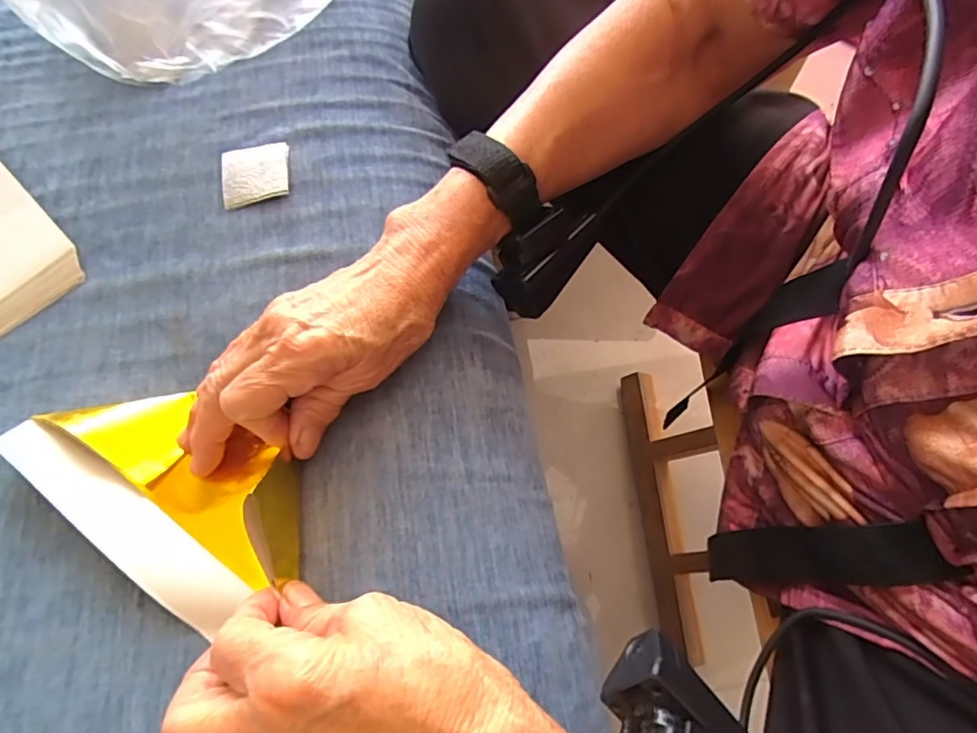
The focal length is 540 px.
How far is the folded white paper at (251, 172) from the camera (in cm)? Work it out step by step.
Endpoints: (220, 174), (289, 174)
Actual size ≈ 4.5 cm
Apparent size = 289 − 220 = 69 px
Depth = focal length × actual size ÷ apparent size = 540 × 4.5 ÷ 69 = 35.2 cm
